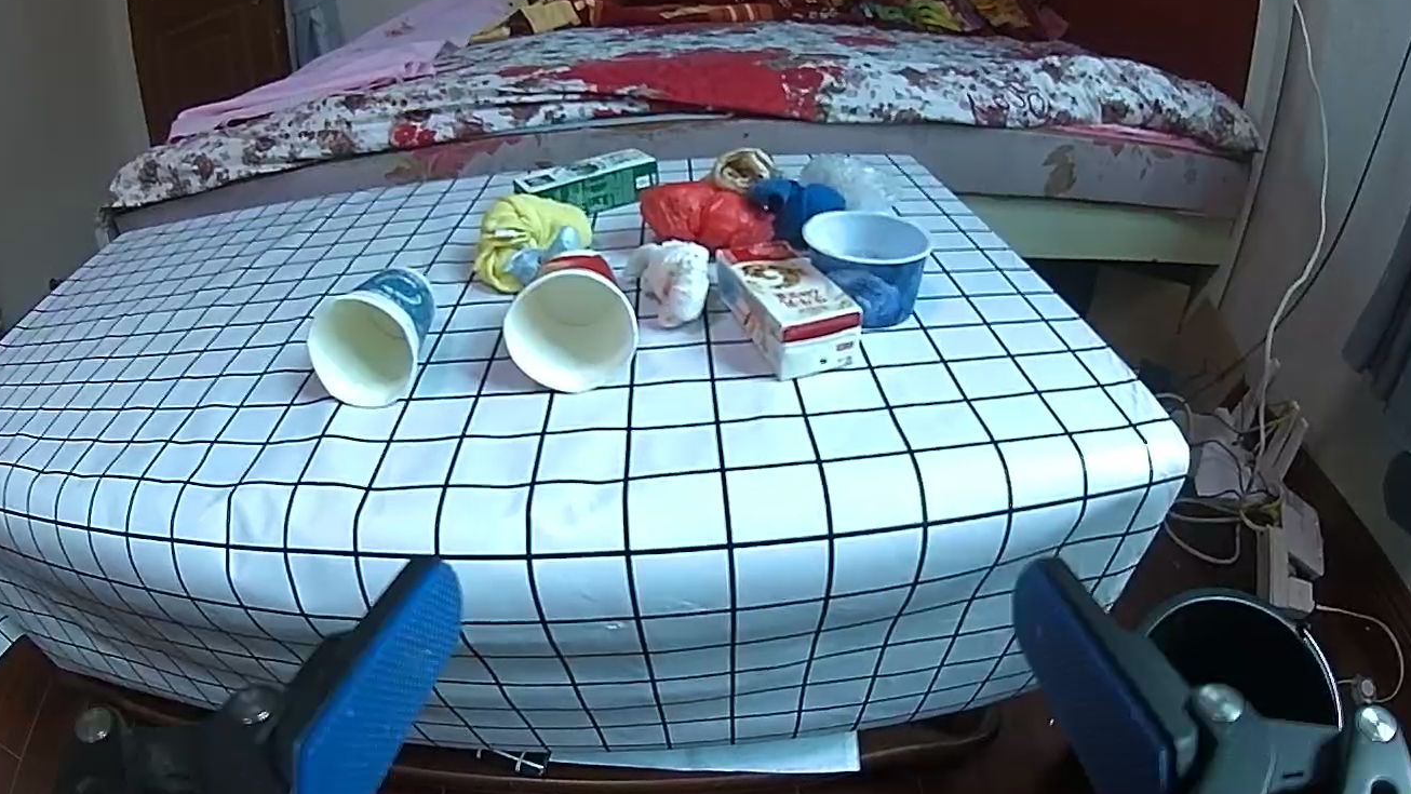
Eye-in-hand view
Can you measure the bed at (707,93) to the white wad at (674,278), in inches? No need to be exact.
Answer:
Approximately 18 inches
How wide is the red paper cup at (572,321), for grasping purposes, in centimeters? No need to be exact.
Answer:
Approximately 7 centimeters
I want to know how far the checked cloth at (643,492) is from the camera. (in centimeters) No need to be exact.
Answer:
Approximately 30 centimeters
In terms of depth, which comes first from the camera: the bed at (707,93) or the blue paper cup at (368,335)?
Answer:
The blue paper cup
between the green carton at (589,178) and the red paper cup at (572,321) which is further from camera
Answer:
The green carton
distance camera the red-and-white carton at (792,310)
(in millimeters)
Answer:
Approximately 362 millimeters
